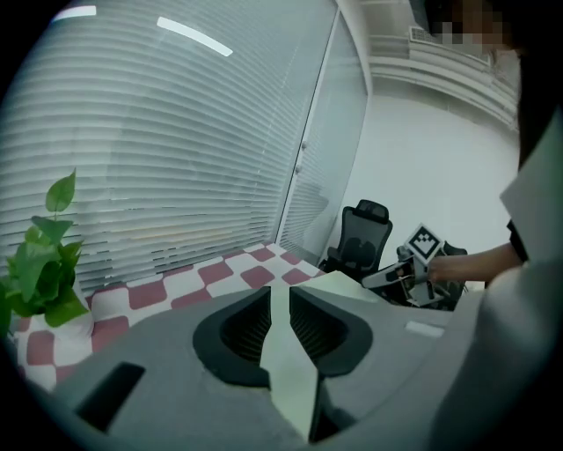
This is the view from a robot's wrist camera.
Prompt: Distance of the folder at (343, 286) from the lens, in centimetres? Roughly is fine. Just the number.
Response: 29

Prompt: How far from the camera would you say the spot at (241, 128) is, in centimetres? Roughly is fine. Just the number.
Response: 32

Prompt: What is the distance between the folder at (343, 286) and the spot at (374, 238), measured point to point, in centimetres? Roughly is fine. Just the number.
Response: 111

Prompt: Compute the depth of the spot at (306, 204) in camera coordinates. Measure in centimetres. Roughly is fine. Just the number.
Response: 77

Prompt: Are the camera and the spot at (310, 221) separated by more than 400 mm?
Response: Yes.

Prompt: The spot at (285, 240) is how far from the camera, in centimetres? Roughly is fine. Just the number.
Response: 72

